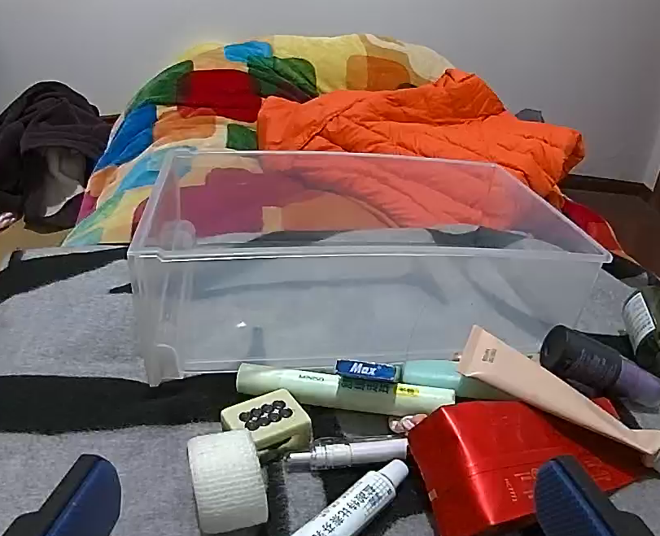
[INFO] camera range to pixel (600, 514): 0.07 m
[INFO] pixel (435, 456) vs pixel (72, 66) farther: pixel (72, 66)
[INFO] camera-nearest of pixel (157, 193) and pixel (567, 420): pixel (567, 420)
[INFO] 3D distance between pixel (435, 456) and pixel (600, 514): 0.12 m
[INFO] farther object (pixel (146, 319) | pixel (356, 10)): pixel (356, 10)
